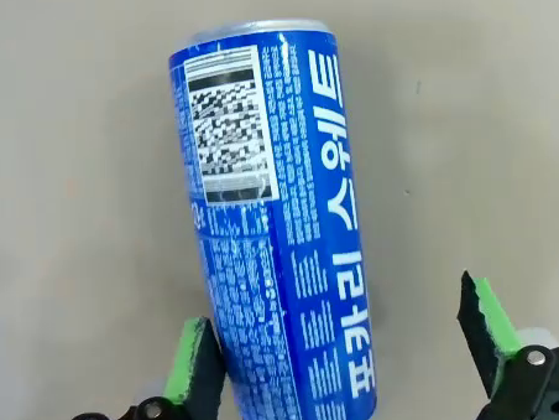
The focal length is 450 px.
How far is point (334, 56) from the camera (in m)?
0.13
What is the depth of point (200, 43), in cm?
11.5
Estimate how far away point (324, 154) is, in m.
0.12
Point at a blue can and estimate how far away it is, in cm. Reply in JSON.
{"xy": [256, 86], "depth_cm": 11.5}
